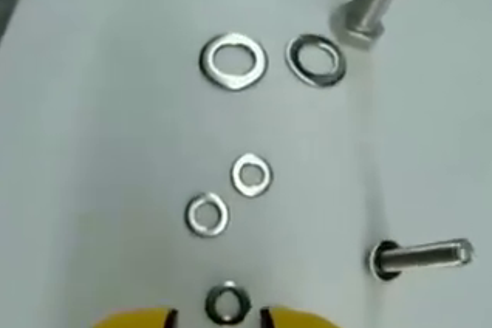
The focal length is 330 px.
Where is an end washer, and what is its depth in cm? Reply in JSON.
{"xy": [229, 305], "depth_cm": 12.8}
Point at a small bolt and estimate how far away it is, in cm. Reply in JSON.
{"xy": [421, 256], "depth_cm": 9.9}
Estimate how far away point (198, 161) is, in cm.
14.8
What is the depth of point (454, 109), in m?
0.159
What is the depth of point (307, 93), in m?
0.159
